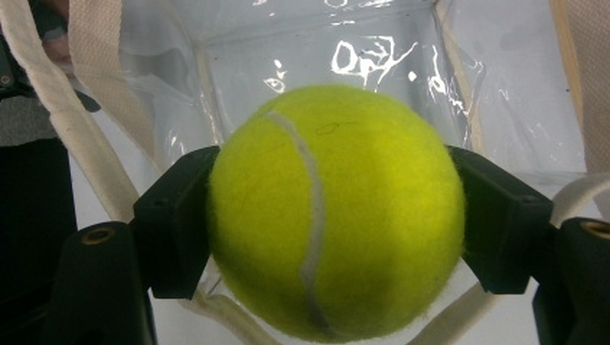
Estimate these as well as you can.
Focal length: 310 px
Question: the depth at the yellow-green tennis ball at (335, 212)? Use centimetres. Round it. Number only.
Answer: 7

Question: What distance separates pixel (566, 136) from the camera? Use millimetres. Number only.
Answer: 302

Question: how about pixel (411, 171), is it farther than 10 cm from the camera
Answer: No

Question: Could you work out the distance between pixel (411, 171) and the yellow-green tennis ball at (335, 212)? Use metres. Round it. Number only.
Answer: 0.02

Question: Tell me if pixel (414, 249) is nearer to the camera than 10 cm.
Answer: Yes

